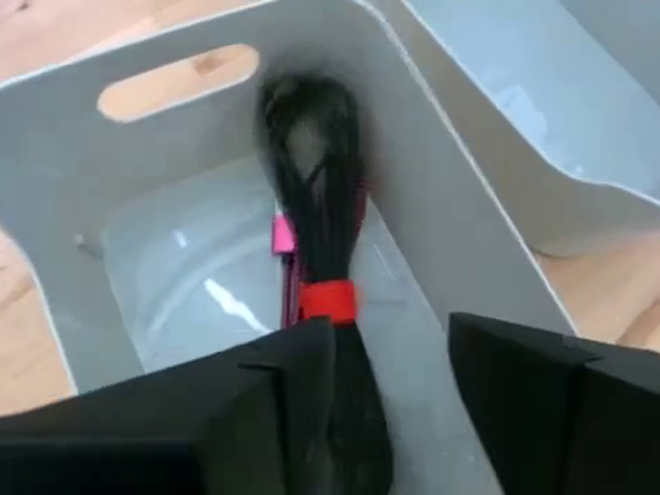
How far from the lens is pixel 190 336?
187 millimetres

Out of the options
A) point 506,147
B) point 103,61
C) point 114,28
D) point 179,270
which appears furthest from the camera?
point 114,28

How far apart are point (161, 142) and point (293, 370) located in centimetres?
14.5

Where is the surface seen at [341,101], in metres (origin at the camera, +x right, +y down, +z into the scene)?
(0.005, -0.062, 0.191)

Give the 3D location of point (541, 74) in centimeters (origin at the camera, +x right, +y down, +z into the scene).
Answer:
(11.5, -9.4, 23.7)

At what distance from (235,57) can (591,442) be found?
221 mm

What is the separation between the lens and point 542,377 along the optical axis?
0.216 ft

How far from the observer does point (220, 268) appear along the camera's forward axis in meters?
0.20

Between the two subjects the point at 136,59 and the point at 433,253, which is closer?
the point at 136,59

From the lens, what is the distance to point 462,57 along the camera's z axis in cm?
23.6

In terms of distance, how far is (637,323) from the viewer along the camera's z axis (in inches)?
8.25

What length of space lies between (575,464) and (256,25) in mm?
158

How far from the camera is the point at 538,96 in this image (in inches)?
9.23

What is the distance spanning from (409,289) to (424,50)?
0.10 meters

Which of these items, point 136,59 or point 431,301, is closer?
point 136,59

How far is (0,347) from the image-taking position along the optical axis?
0.592 feet

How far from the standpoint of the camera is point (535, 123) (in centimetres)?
23.0

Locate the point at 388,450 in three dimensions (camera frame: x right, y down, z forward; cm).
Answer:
(2.3, 8.1, 17.5)

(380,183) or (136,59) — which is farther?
(380,183)

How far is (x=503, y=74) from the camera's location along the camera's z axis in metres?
0.24

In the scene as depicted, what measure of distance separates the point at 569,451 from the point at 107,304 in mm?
171

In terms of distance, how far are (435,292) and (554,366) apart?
0.13 meters

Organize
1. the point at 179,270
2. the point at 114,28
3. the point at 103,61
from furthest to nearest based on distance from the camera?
1. the point at 114,28
2. the point at 179,270
3. the point at 103,61
